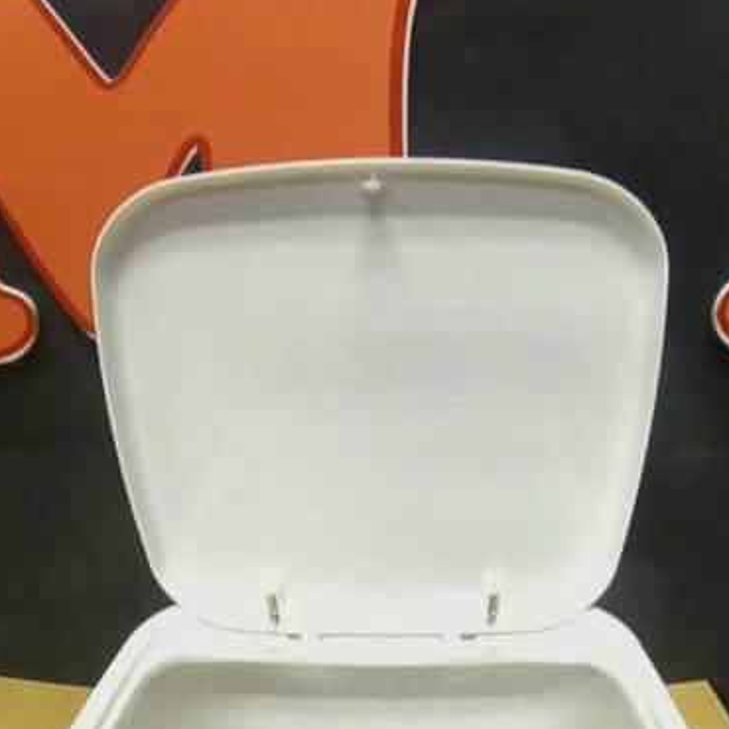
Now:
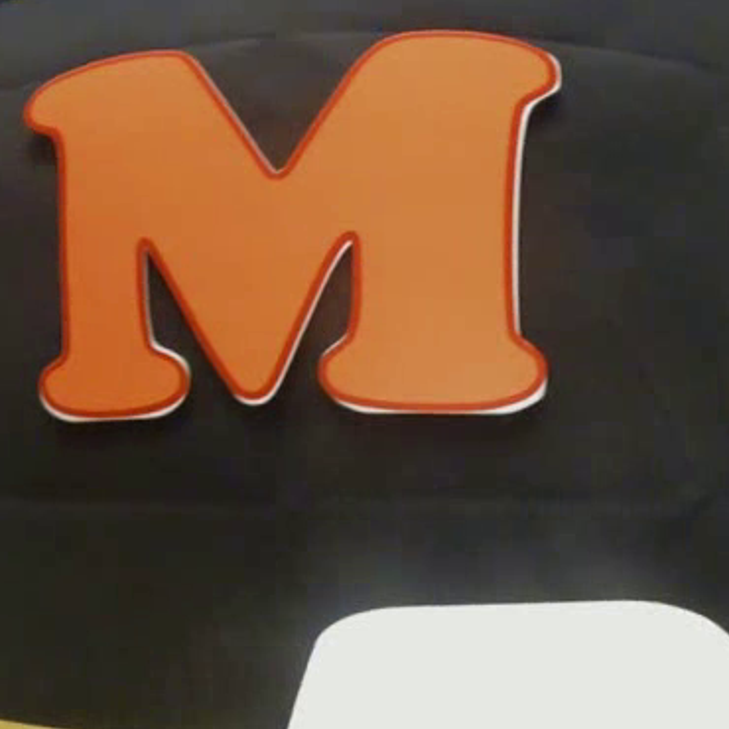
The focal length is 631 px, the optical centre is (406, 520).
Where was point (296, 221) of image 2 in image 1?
[135, 132]
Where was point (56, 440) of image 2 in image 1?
out of view
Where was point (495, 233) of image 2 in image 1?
[379, 123]
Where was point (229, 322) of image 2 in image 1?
[73, 252]
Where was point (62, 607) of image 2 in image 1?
out of view
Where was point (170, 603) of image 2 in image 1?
[65, 554]
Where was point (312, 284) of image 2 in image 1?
hidden
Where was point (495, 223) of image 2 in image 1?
[379, 111]
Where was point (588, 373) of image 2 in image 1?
hidden
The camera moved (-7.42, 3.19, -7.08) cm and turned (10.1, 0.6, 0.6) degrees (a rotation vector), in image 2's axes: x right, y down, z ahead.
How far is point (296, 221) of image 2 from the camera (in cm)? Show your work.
In image 1: (135, 132)
Lens distortion: too large to triangulate
Depth by eye ~ 34.8 cm
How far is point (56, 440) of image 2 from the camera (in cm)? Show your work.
In image 1: out of view, so can't triangulate
Depth by eye ~ 41.7 cm
